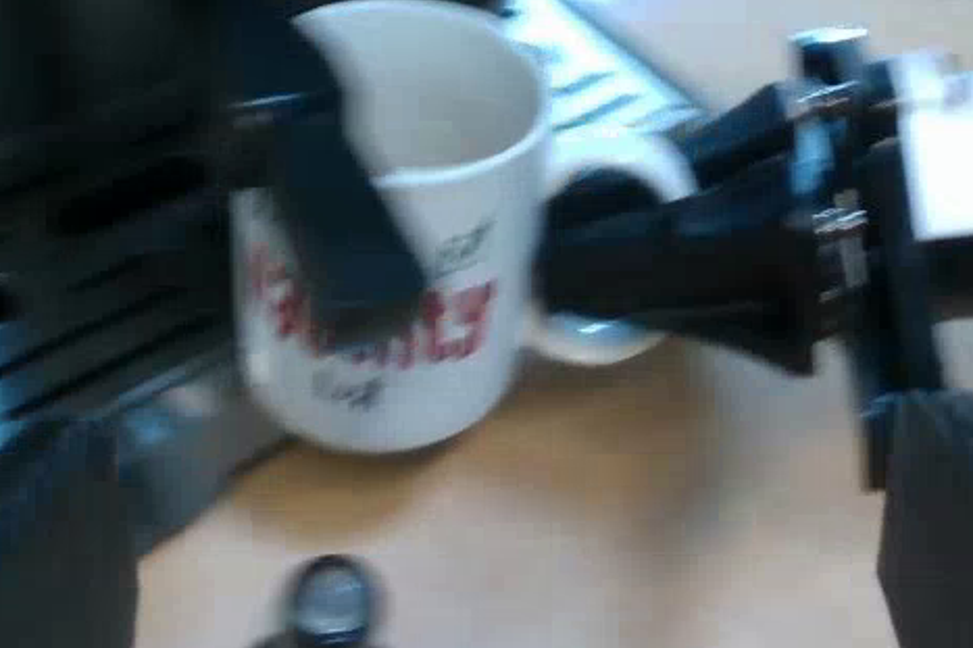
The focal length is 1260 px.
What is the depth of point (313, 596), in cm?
30.5
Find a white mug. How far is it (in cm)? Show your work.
Location: (444, 98)
Edges: (403, 448), (498, 34)
Span in the image = √((498 − 403)² + (448 − 34)²) = 425 px
True span ≈ 11.7 cm
Distance = focal length × true span ÷ span in the image = 1260 × 11.7 ÷ 425 = 34.7 cm
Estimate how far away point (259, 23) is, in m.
0.246
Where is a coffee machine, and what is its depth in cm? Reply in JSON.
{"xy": [9, 151], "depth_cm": 40.5}
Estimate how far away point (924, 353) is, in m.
0.272
